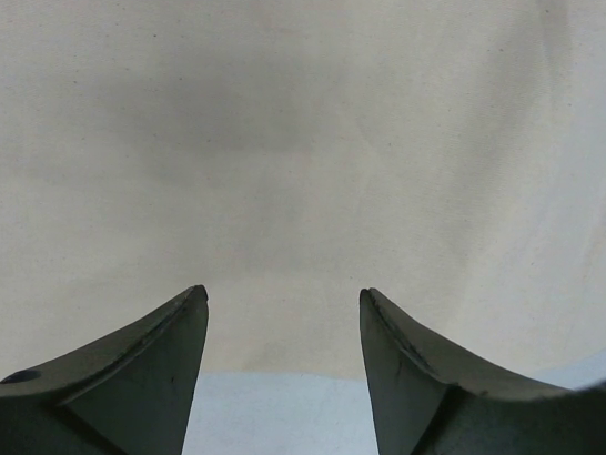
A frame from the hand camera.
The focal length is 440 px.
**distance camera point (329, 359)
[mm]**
about 282mm

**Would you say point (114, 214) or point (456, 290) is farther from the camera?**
point (456, 290)

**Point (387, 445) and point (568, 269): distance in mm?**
about 217mm

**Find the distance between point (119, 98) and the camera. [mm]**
about 166mm

